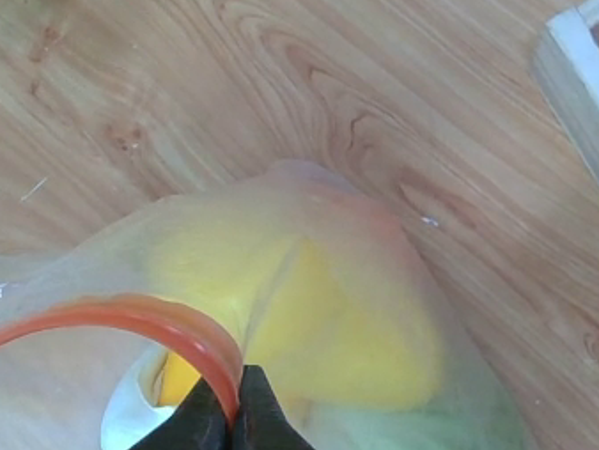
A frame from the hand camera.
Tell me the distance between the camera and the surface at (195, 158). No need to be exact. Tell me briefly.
Somewhere near 404 mm.

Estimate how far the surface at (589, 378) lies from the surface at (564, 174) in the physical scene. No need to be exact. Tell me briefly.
Roughly 106 mm.

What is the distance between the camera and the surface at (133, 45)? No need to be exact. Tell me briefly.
Maybe 427 mm.

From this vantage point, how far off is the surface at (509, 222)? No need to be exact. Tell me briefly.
Looks like 369 mm.

